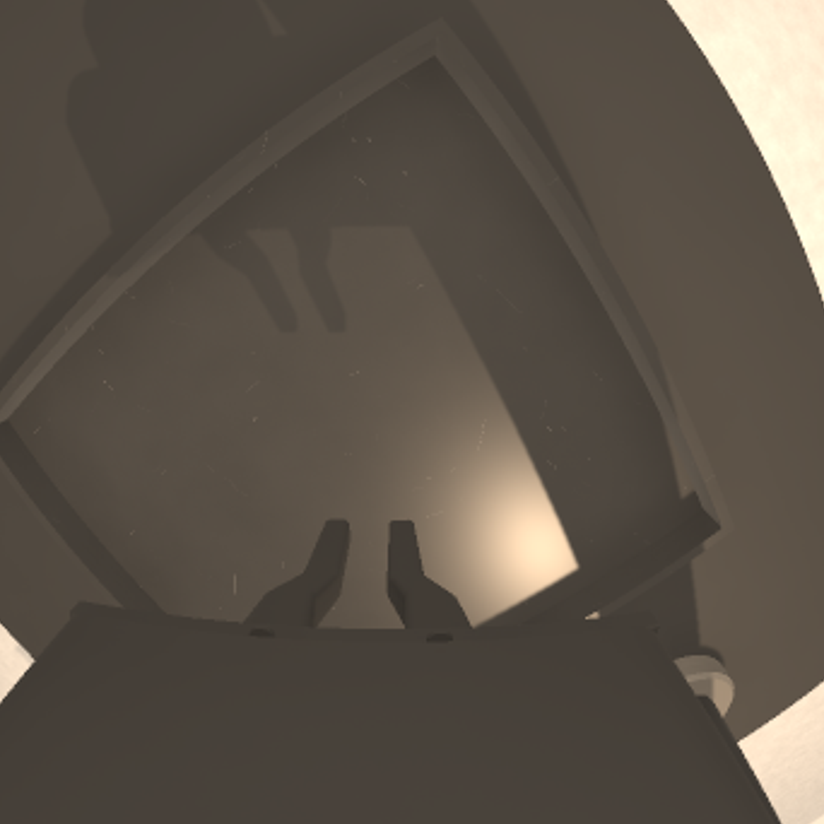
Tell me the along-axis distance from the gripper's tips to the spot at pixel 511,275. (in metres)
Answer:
0.072 m.
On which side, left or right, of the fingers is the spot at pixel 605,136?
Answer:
Right.
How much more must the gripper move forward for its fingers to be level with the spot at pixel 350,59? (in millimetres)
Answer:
71 mm.
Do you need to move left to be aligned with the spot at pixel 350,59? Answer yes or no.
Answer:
Yes.
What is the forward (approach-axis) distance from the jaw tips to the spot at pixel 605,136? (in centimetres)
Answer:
7.1 cm.
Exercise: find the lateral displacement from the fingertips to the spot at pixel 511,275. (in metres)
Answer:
Right: 0.056 m.
